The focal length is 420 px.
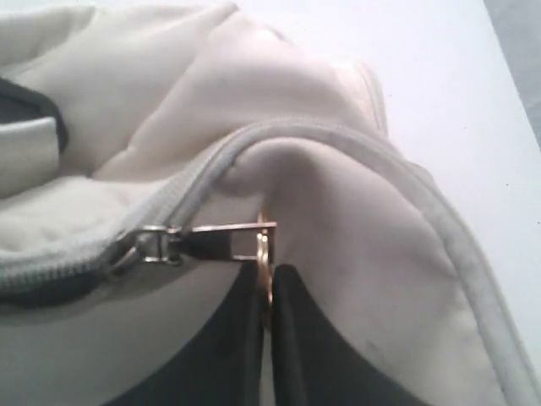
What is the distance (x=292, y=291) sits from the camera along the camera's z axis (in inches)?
3.86

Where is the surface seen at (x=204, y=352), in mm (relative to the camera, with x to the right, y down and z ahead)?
(-11, 29, 73)

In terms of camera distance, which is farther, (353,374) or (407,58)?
(407,58)

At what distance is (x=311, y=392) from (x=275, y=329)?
1.35 inches

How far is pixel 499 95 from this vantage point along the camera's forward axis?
0.386 m

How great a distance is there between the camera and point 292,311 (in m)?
0.089

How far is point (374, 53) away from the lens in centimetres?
35.3

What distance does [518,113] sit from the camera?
388 millimetres

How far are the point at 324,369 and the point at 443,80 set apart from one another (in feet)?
1.163

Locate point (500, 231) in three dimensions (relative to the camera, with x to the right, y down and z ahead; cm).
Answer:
(19.0, 3.8, 34.7)

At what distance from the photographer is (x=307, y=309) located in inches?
3.56

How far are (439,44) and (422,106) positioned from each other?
0.069 meters

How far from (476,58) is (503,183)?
11.9cm

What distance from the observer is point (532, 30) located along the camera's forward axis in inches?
17.52

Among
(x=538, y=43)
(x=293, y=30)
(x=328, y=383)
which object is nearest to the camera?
(x=328, y=383)

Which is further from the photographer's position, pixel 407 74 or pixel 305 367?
pixel 407 74

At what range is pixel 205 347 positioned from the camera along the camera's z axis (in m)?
0.075

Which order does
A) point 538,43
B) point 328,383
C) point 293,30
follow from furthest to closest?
point 538,43, point 293,30, point 328,383

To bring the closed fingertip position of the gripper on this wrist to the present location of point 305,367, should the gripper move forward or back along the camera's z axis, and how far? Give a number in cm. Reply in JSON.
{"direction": "back", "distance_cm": 5.1}

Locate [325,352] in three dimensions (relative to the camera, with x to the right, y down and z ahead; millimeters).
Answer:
(10, 30, 75)

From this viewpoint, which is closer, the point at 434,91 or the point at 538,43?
the point at 434,91

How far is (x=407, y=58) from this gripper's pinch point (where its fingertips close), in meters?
0.305

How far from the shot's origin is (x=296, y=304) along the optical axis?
0.092 metres

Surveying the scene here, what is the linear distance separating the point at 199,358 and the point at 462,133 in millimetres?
348

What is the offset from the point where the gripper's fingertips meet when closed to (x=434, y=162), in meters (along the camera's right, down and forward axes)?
(0.136, -0.051, 0.224)

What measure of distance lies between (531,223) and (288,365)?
36.2cm

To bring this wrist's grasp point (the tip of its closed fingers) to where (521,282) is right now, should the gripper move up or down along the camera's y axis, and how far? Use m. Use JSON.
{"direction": "down", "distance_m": 0.046}
